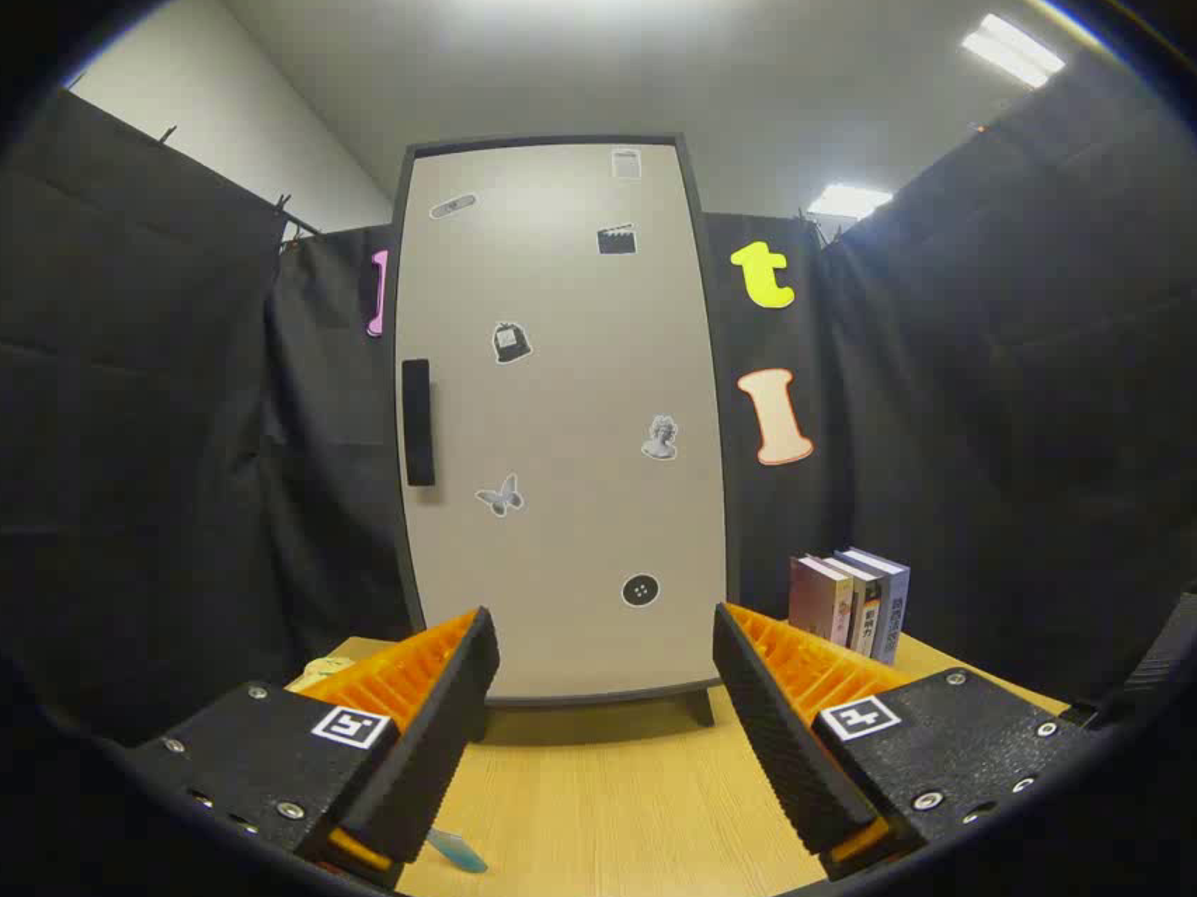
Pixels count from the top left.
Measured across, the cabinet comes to 31.8 cm.
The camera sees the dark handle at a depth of 41.2 cm.
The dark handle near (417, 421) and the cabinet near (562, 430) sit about 14.1 cm from each other.
